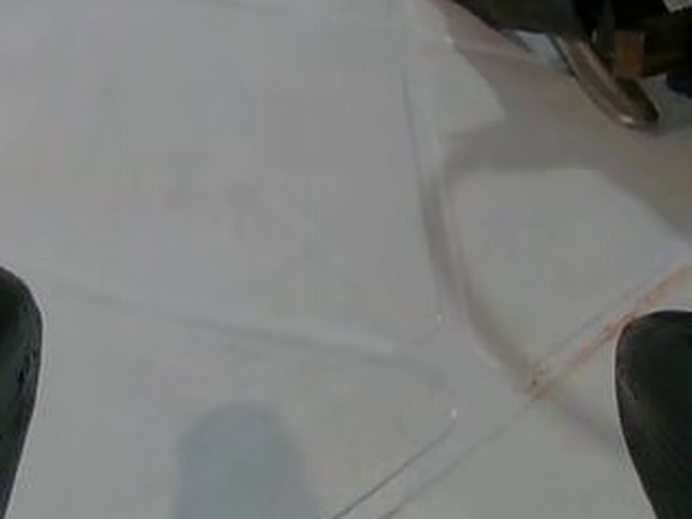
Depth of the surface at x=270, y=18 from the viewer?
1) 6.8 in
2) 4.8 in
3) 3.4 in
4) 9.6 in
4
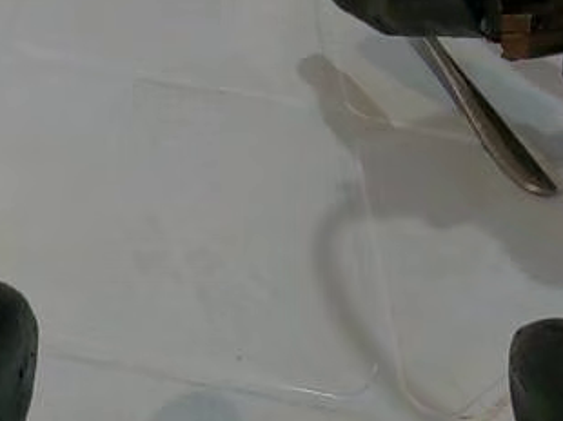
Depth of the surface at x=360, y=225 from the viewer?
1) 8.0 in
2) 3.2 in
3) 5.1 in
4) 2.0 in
1
